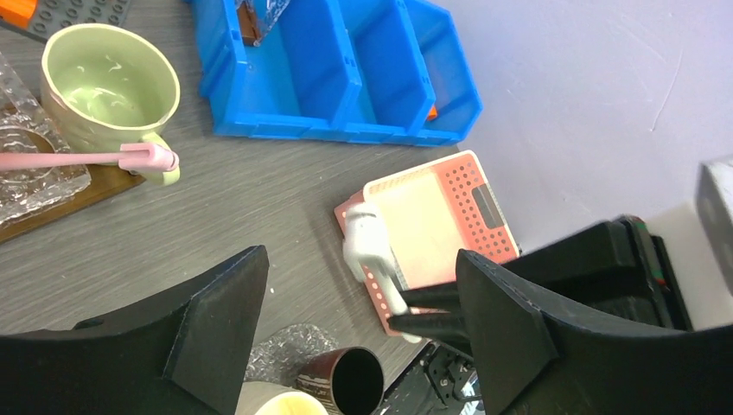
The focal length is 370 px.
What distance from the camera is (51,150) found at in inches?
9.80

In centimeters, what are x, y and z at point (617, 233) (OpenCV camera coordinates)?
(11.1, 1.1, 16.4)

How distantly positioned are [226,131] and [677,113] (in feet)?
2.186

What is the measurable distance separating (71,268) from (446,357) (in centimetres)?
48.0

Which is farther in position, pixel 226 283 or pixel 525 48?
pixel 525 48

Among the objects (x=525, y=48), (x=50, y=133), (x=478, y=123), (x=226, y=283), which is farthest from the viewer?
(x=478, y=123)

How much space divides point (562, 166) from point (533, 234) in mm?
160

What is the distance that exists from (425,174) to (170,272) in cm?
44.2

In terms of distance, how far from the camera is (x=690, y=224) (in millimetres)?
158

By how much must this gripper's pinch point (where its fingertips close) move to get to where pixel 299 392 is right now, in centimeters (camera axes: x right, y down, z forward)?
(-5.5, 14.2, 17.3)

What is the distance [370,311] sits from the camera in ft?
1.674

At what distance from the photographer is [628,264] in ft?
0.521

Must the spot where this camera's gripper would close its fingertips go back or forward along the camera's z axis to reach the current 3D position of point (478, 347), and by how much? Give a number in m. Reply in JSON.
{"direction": "back", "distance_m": 0.033}

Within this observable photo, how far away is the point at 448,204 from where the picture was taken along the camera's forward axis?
2.283 ft

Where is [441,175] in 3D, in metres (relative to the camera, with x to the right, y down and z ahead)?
(0.138, -0.061, 0.689)

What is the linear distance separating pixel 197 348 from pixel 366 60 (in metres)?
0.625

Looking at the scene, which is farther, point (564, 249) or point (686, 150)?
point (686, 150)

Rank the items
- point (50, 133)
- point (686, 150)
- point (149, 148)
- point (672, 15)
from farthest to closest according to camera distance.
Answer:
point (686, 150) > point (672, 15) > point (50, 133) > point (149, 148)

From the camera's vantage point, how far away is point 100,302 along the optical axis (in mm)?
324

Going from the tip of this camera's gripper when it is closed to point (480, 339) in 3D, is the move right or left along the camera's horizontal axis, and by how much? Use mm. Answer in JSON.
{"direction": "right", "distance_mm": 38}

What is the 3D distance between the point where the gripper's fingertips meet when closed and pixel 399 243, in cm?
44.0

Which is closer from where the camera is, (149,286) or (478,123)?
(149,286)

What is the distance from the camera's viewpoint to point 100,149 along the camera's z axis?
29.2 cm

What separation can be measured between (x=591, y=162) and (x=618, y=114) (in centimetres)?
9.2

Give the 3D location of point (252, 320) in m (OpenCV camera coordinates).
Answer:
(-0.040, 0.039, 0.129)

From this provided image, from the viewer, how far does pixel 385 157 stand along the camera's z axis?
0.627 m

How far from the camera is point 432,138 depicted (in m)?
0.645
